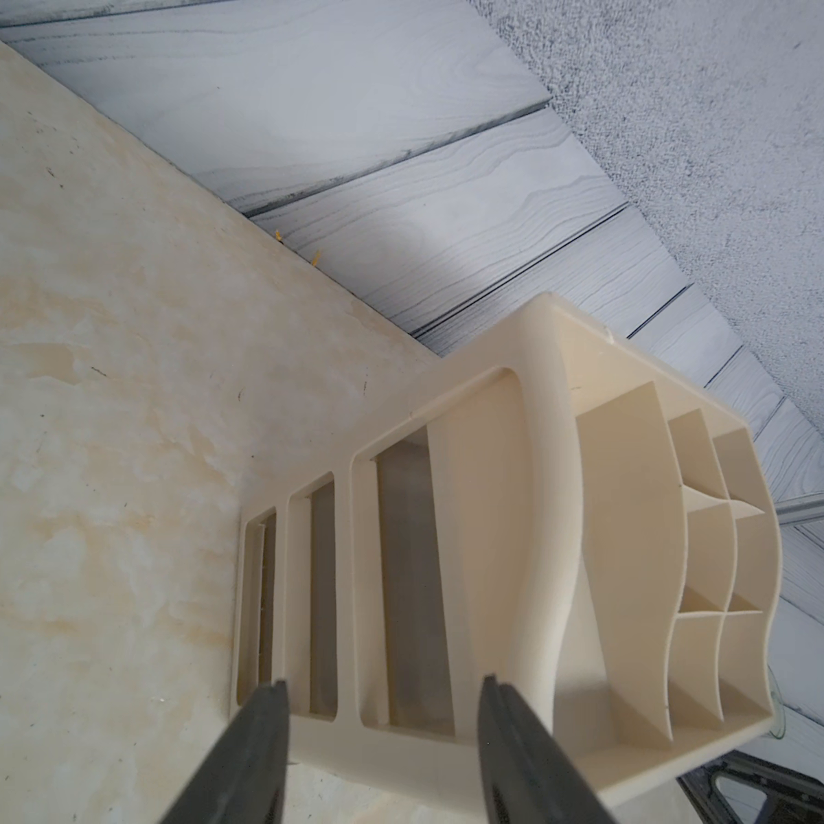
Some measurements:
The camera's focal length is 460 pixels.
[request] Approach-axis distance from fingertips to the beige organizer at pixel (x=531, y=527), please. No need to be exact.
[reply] 2 in
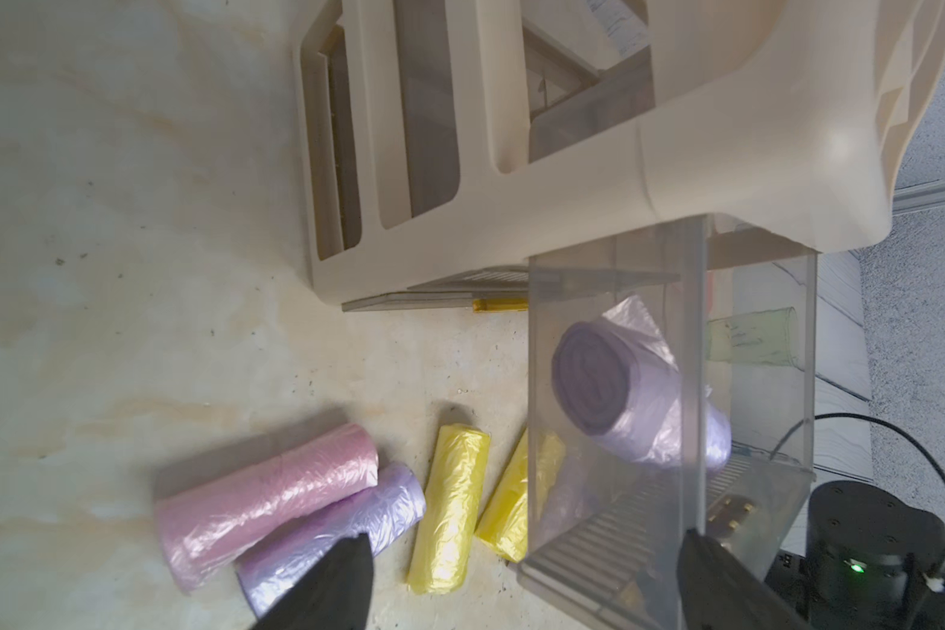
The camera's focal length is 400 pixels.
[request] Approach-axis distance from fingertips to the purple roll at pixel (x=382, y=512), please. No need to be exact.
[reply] 4 in
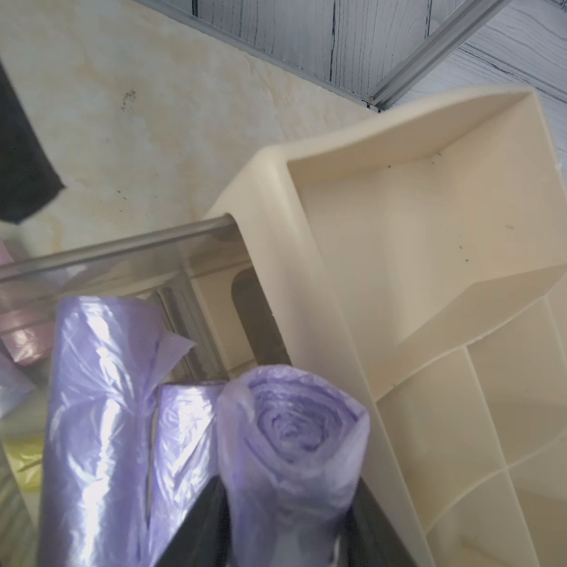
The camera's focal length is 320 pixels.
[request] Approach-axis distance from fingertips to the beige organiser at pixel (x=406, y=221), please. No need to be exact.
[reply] 4 in
